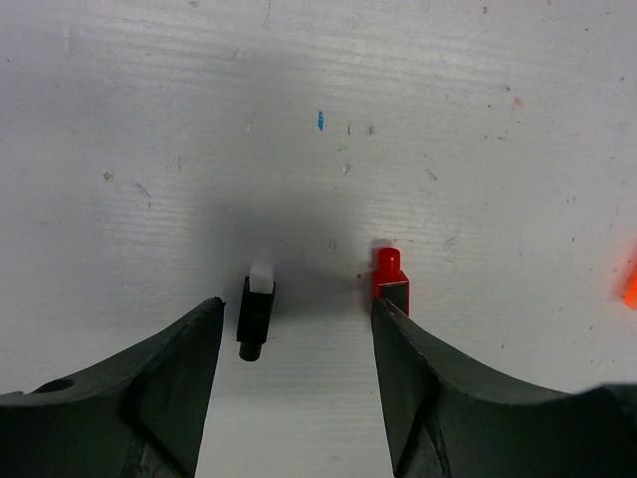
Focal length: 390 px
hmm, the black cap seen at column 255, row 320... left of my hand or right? I'm going with left.
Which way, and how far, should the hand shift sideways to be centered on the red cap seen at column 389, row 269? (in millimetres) Estimate: 34 millimetres right.
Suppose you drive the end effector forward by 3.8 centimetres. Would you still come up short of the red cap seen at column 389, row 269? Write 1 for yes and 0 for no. 0
